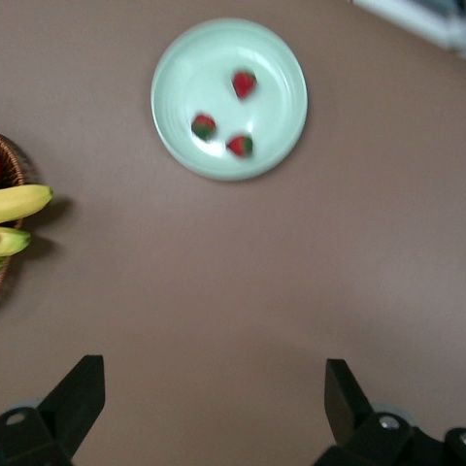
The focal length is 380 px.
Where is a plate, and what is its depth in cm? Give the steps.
Location: (191, 83)
Edges: (151, 99), (307, 99)
Span in the image = 307 - 151 = 156 px
Physical span ~ 19.9 cm
Depth = focal length * physical span / span in the image = 380 * 19.9 / 156 = 48.5 cm
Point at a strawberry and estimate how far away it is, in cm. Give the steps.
Location: (243, 80)
Edges: (233, 73), (251, 91)
Span in the image = sqrt((251 - 233)**2 + (91 - 73)**2) = 25 px
Physical span ~ 3.1 cm
Depth = focal length * physical span / span in the image = 380 * 3.1 / 25 = 47.1 cm
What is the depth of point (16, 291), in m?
0.518
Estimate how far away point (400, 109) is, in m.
0.496
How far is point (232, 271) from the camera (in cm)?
50.7
